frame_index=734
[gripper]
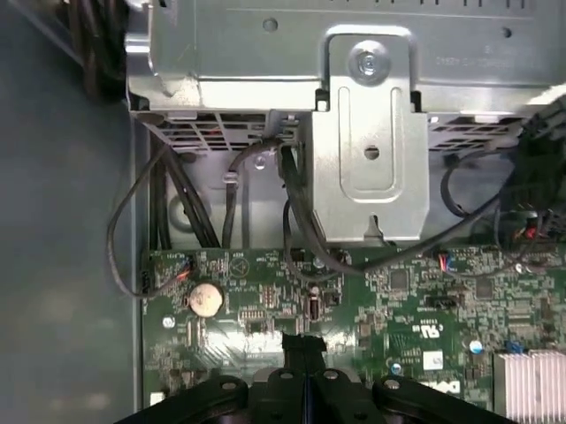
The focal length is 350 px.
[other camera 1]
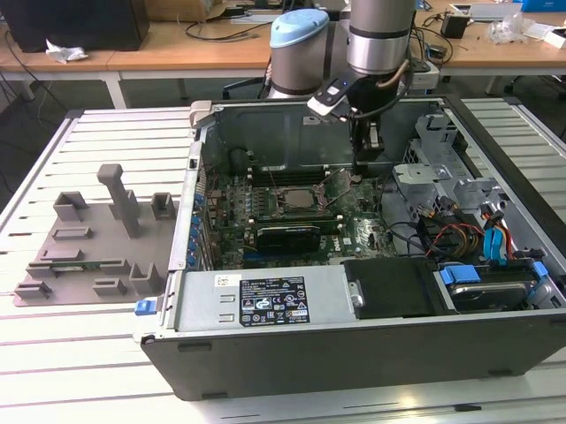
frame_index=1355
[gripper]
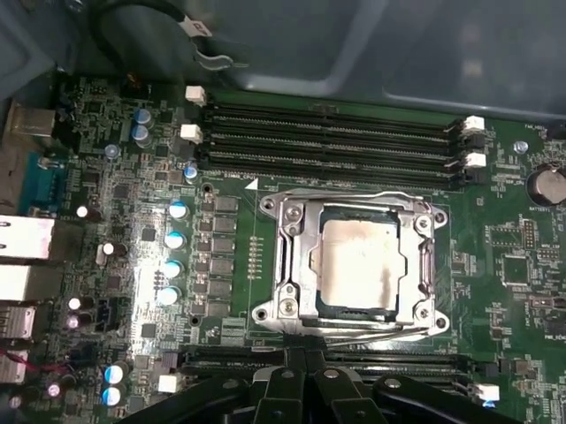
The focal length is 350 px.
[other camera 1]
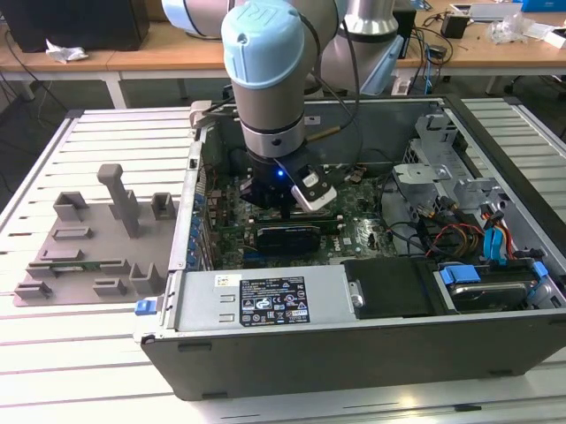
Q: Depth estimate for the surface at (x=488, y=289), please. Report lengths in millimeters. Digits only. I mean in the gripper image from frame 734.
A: 233
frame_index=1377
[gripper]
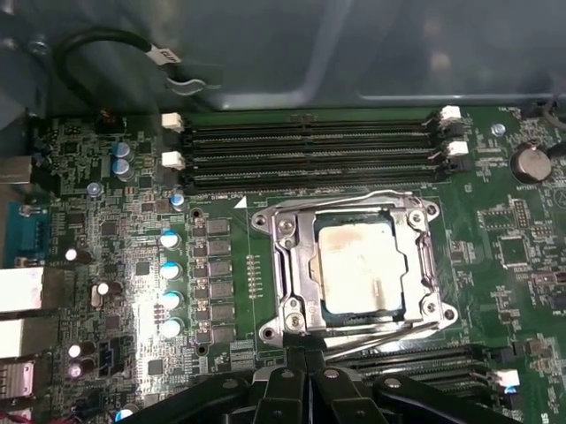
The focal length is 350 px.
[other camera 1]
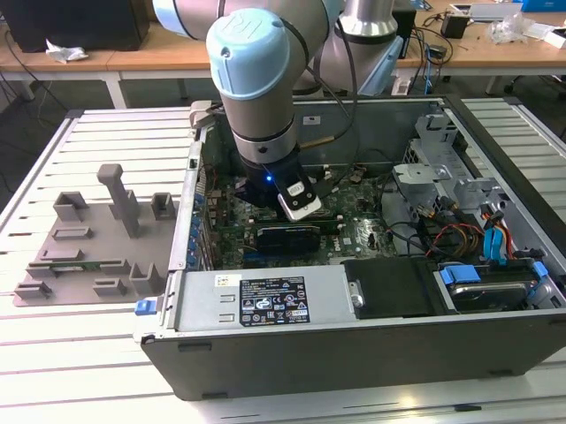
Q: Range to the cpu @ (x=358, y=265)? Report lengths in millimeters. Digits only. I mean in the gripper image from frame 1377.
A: 177
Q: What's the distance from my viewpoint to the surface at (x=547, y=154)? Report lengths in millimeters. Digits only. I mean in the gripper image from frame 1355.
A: 209
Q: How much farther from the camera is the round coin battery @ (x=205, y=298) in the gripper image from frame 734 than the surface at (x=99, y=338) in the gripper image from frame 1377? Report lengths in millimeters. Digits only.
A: 51
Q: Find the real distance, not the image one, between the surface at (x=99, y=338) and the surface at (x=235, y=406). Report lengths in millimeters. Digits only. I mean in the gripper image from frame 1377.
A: 95
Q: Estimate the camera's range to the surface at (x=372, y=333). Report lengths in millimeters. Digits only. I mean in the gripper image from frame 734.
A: 228
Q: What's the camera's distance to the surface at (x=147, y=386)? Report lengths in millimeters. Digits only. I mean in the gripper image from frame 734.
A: 217
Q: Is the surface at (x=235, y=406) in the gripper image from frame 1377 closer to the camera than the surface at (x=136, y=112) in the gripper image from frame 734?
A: Yes
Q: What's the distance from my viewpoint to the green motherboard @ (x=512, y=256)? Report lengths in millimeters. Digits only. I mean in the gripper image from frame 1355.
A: 196
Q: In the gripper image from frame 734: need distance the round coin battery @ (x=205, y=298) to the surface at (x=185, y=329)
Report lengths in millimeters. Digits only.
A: 26
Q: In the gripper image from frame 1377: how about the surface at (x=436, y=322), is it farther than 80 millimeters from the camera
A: Yes
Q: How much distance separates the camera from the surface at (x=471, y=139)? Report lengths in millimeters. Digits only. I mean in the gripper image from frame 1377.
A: 209
